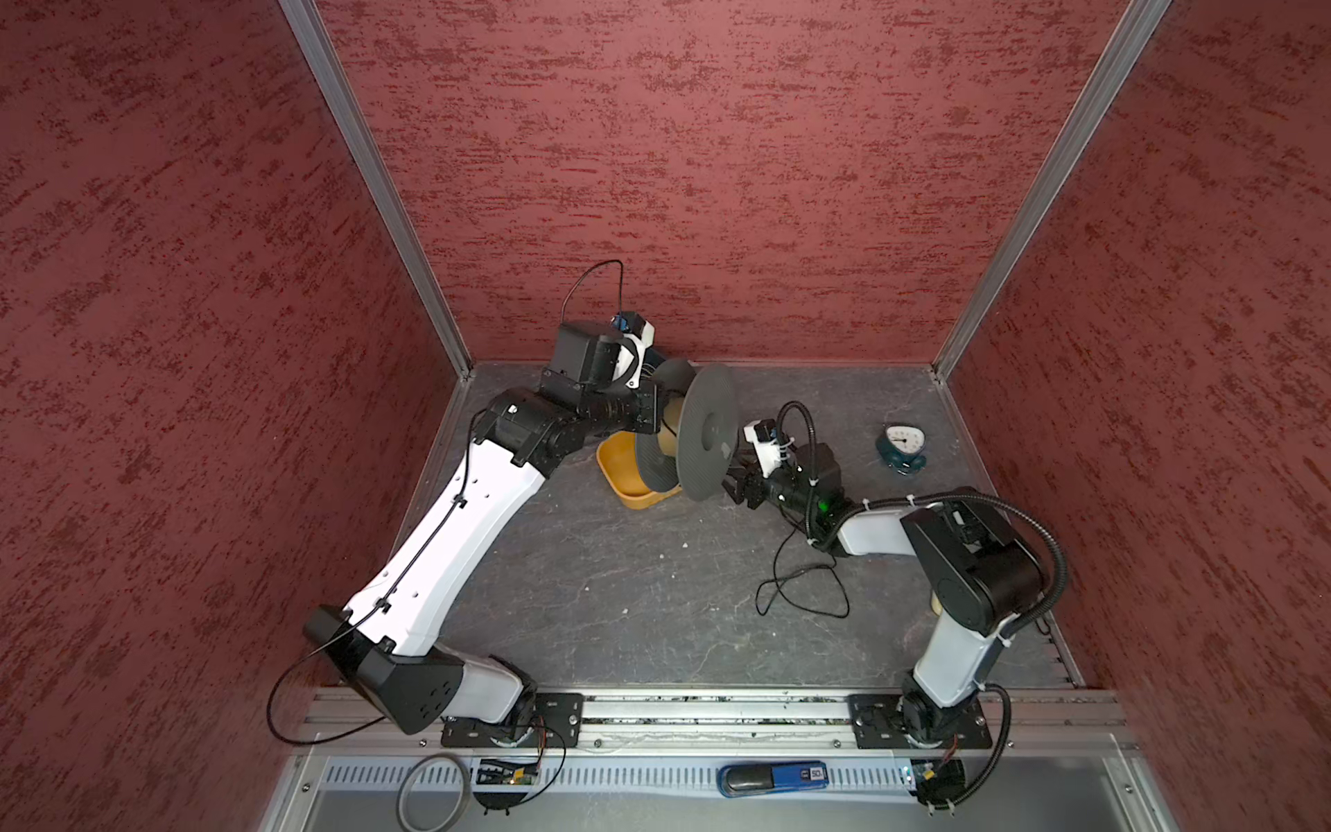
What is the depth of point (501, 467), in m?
0.45
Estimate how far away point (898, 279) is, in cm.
106.9
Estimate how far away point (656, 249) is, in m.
1.02
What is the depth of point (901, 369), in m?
1.23
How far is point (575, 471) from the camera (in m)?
1.05
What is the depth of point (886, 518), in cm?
61.5
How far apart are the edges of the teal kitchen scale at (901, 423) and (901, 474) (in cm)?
10.9
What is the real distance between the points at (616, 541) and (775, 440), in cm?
36.4
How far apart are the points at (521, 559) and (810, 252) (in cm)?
82.7
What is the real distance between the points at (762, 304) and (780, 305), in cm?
4.3
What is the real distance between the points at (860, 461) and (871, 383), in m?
0.25
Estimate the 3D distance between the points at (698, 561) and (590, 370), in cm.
53.6
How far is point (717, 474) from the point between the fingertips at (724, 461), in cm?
3.9
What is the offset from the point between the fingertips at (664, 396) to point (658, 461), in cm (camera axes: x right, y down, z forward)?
-0.8, 9.2, 0.6
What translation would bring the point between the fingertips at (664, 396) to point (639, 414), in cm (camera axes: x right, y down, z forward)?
-2.7, 2.4, -9.5
